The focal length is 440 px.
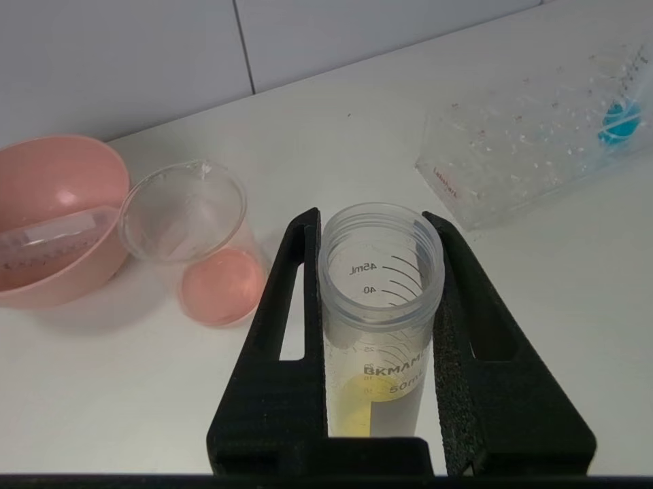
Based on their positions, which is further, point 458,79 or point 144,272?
point 458,79

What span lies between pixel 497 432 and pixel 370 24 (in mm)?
514

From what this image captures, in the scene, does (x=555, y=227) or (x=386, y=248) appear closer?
(x=386, y=248)

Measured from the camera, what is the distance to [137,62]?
16.46 inches

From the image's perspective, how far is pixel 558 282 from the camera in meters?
0.354

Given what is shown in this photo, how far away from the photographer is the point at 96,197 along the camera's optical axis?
1.290ft

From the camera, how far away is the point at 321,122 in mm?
466

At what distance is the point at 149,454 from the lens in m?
0.302

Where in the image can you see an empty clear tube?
[38, 238]

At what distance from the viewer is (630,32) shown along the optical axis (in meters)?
0.526

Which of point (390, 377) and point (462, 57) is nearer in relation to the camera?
point (390, 377)

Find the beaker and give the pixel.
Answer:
[190, 218]

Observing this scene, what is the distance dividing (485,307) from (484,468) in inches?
1.34

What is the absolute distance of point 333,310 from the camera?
0.333 feet

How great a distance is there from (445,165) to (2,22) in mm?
393

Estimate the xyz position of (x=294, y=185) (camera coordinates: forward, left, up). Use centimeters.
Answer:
(42.2, 3.0, 5.6)

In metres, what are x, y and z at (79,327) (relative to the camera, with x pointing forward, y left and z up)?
(0.358, 0.201, -0.068)

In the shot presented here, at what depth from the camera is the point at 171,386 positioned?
32.7 cm

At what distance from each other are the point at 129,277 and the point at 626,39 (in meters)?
0.618
